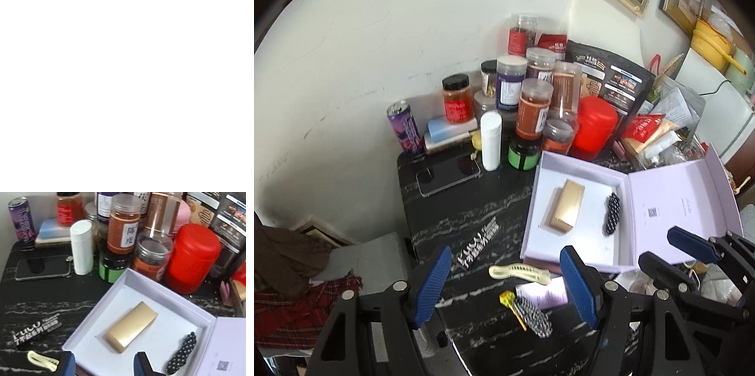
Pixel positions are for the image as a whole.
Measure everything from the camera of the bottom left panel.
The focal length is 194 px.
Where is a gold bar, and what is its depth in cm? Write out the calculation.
Pixel: (132, 327)
Edges: (122, 317), (138, 334)
Span in pixels = sqrt((138 - 122)^2 + (334 - 317)^2) = 23 px
Real span ≈ 4.5 cm
Depth = focal length * real span / span in pixels = 194 * 4.5 / 23 = 38.0 cm
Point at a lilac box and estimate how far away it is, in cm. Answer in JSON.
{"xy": [178, 298], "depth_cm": 38.7}
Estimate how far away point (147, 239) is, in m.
0.37
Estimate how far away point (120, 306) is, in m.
0.42
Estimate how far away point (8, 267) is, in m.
0.49
